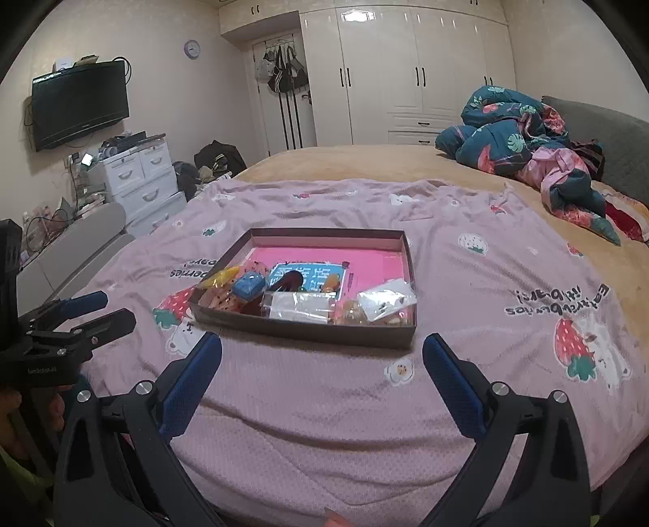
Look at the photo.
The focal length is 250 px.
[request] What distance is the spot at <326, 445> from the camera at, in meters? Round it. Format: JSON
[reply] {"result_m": 0.18}
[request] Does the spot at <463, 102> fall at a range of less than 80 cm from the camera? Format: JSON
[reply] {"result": false}
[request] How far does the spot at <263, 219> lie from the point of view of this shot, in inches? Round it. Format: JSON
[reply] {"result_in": 23}
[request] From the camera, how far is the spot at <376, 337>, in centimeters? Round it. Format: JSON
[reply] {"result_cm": 26}
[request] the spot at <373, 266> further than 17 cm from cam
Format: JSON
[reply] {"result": true}
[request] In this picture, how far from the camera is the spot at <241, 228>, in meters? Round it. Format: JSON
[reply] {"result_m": 0.56}
